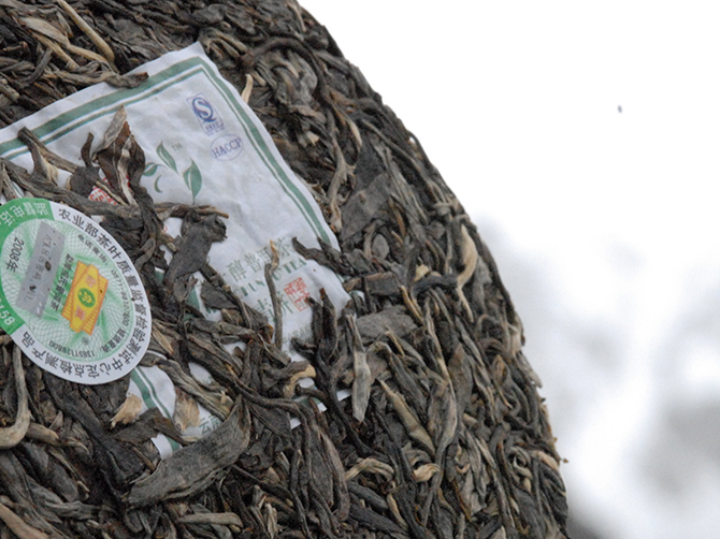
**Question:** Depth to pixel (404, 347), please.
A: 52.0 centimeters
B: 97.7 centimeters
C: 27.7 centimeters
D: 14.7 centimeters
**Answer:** C

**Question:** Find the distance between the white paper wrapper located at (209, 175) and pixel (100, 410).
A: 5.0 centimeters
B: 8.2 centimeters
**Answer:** A

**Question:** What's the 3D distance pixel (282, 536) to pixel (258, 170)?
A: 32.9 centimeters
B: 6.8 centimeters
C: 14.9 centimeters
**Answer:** B

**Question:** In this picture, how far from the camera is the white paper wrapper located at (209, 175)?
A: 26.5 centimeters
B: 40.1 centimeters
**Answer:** A

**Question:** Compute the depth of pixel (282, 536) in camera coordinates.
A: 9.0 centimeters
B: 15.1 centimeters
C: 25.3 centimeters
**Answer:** C

